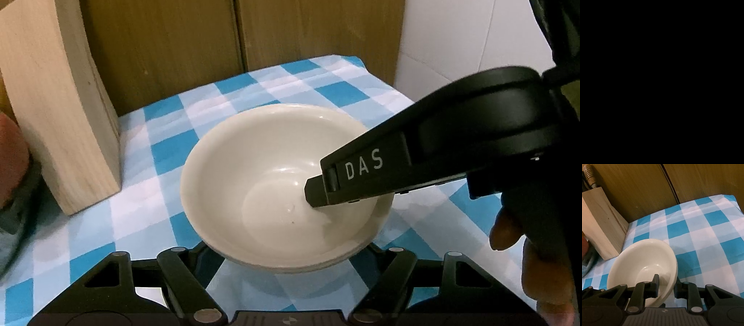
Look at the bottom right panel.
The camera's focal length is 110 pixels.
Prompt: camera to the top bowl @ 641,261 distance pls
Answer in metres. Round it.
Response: about 0.17 m

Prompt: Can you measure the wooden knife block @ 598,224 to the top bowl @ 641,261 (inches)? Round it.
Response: about 7 in

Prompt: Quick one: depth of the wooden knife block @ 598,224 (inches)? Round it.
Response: about 10 in

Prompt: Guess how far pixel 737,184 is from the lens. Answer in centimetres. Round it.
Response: about 29 cm

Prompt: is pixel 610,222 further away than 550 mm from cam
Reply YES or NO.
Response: NO

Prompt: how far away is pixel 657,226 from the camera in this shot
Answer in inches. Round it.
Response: about 13 in

